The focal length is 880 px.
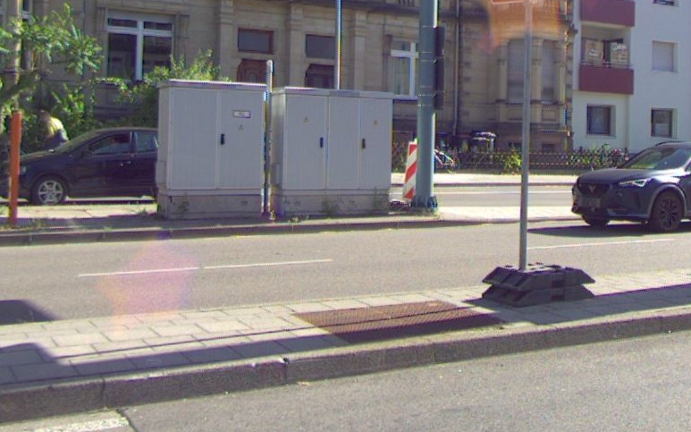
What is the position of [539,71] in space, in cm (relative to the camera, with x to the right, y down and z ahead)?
(716, -513, 3186)

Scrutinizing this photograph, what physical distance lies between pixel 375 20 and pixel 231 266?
21.9 meters

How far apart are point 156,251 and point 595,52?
27.9m

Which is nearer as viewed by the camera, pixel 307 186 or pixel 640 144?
pixel 307 186

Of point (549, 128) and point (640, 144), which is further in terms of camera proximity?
point (640, 144)

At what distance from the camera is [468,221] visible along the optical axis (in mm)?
15680

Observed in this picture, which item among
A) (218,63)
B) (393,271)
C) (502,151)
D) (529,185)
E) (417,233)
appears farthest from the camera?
(502,151)

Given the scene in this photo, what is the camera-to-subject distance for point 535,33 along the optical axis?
31.2 meters

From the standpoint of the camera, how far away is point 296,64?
29.2 m

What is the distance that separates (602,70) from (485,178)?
39.5 feet

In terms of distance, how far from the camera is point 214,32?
27.5 m

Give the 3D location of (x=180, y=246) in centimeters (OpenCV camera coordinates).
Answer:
(-217, 37, 1185)

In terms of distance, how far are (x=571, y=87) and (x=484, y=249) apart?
25149mm

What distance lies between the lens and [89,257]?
34.7 feet

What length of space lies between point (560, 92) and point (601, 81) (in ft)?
7.54

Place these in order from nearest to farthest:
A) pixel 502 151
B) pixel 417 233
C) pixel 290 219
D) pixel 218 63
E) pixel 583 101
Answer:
pixel 417 233
pixel 290 219
pixel 218 63
pixel 502 151
pixel 583 101

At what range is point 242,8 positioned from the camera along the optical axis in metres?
28.1

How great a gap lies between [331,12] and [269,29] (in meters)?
2.37

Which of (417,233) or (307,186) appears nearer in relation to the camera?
(417,233)

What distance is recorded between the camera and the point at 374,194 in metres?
16.0

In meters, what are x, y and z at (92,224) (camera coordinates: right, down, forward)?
(-3.66, 0.10, 13.02)

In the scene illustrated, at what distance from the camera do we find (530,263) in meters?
10.0

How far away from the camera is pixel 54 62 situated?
2531 centimetres
